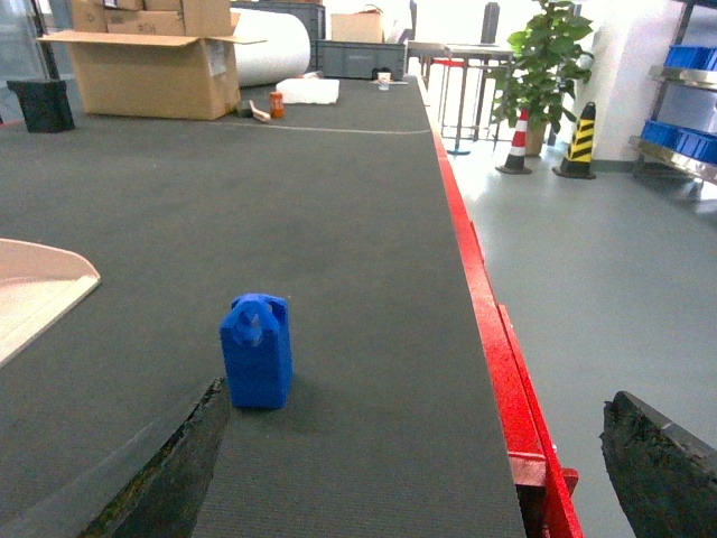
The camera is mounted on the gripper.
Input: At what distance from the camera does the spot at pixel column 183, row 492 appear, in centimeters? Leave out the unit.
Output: 8.0
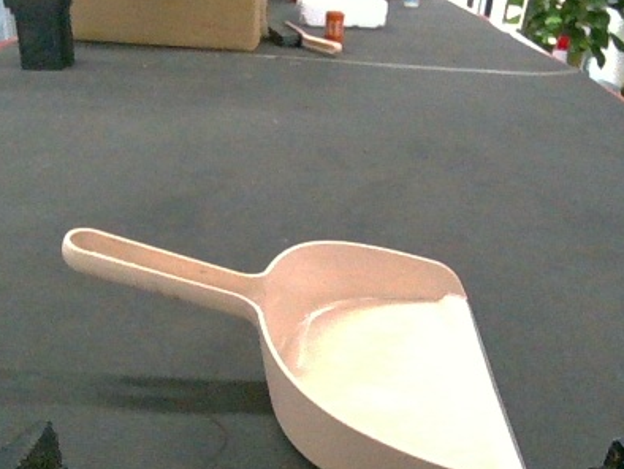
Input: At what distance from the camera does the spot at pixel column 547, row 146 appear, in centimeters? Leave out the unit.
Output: 95.2
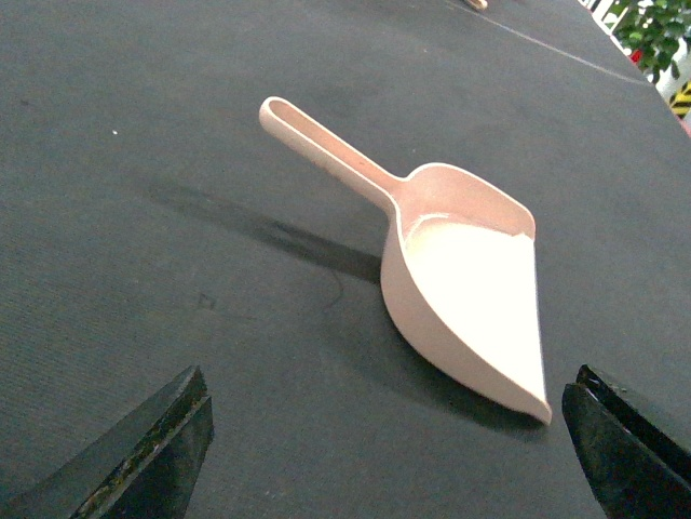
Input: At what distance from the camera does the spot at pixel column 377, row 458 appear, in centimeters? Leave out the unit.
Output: 26.2
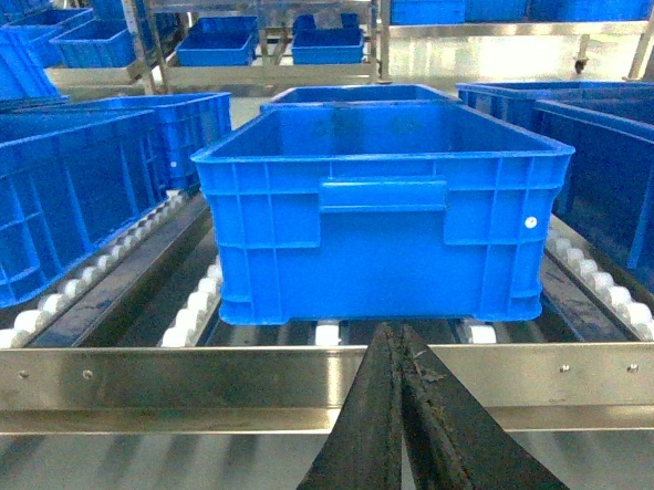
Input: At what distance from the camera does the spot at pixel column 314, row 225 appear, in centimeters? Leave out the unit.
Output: 38.3
